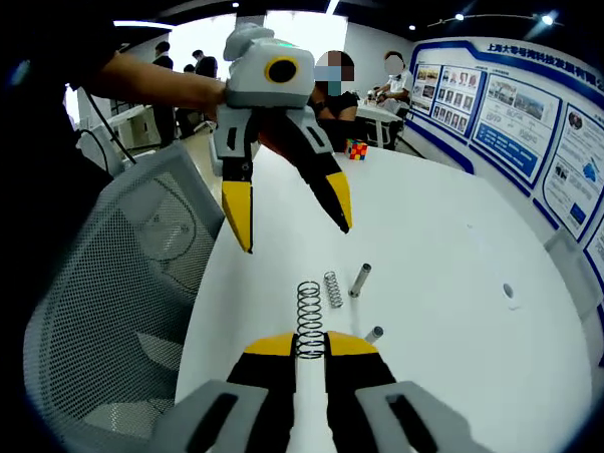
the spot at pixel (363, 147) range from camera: 62.6 centimetres.
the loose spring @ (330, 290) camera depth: 27.6 centimetres.
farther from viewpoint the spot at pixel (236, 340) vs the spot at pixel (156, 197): The spot at pixel (156, 197).
